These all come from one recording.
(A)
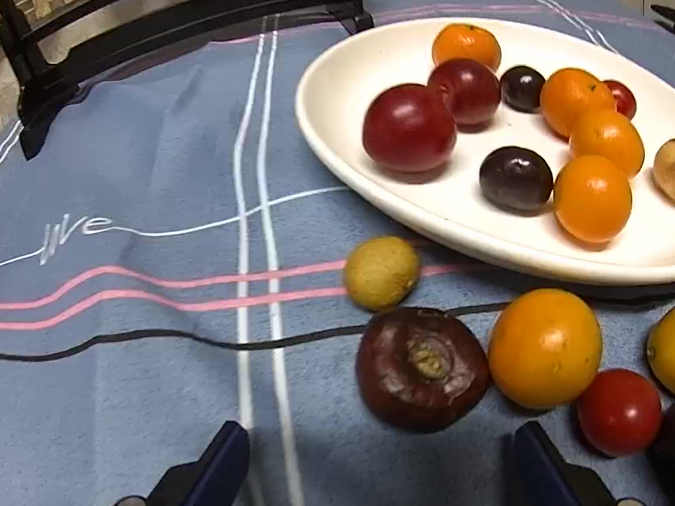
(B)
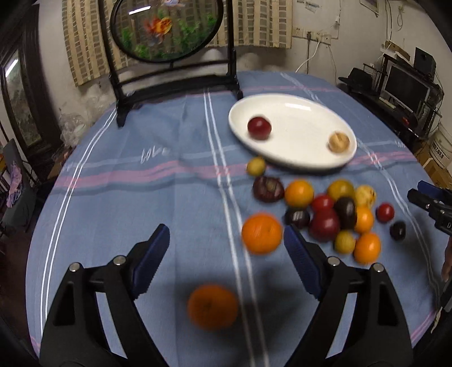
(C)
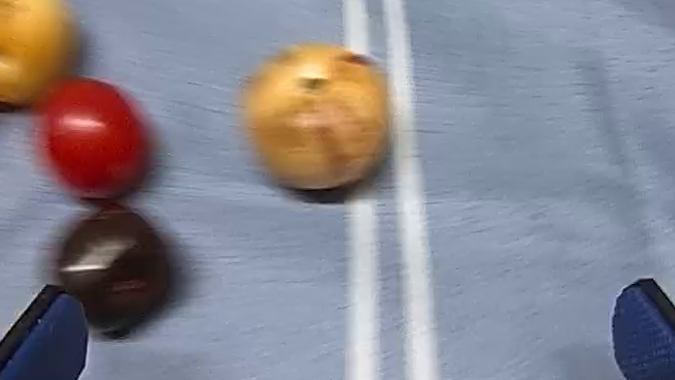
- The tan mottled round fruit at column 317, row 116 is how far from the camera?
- 15.4 cm.
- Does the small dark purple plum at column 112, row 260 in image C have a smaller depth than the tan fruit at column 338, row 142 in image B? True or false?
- True.
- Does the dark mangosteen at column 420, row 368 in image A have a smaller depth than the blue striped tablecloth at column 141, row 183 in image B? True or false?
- True.
